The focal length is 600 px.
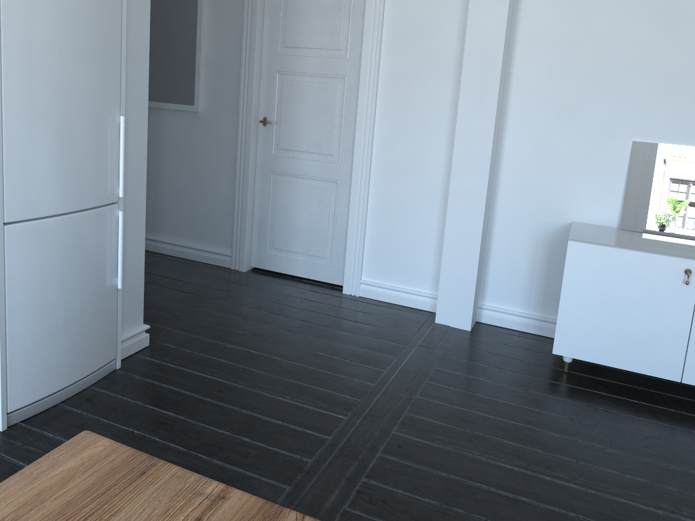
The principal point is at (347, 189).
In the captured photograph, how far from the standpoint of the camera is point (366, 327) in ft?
11.8

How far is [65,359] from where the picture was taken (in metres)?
2.51

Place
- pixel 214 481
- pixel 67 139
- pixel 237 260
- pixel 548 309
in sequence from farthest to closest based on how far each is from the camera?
pixel 237 260
pixel 548 309
pixel 67 139
pixel 214 481

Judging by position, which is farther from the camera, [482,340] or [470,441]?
[482,340]

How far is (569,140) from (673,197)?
631mm

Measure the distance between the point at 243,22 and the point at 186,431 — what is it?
2.80 metres

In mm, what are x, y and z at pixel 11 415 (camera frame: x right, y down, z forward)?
(-1313, 884, 2334)

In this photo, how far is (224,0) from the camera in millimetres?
4272

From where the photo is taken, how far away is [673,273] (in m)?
2.87

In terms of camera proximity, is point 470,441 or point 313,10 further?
point 313,10

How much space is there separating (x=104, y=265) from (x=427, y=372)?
65.3 inches

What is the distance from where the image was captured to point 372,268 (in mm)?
4085

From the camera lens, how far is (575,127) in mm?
3475

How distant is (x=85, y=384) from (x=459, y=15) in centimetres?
285

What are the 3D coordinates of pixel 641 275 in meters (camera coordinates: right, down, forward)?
(1.44, 0.42, 2.92)

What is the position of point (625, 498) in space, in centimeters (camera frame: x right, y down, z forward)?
(102, 114, 220)

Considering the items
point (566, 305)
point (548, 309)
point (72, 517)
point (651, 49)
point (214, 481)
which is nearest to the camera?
point (72, 517)

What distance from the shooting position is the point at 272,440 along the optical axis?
238cm

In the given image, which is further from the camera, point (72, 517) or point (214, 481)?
point (214, 481)

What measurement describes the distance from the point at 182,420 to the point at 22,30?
163 centimetres

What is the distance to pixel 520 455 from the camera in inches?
94.9

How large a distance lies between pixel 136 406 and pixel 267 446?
628 mm

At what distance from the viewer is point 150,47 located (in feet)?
14.9
